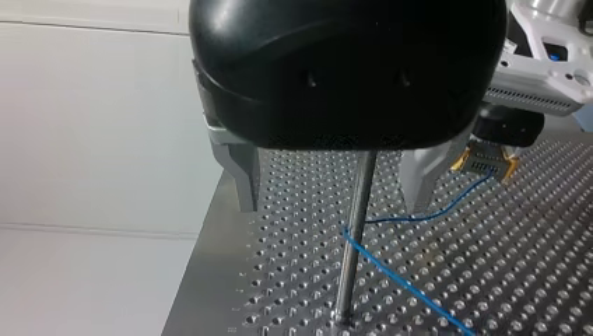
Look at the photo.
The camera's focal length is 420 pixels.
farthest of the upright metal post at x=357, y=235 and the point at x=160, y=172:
point at x=160, y=172
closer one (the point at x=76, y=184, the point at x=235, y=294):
point at x=235, y=294
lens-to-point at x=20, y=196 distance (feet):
4.6
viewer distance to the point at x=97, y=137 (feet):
4.2
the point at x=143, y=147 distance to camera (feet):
4.3
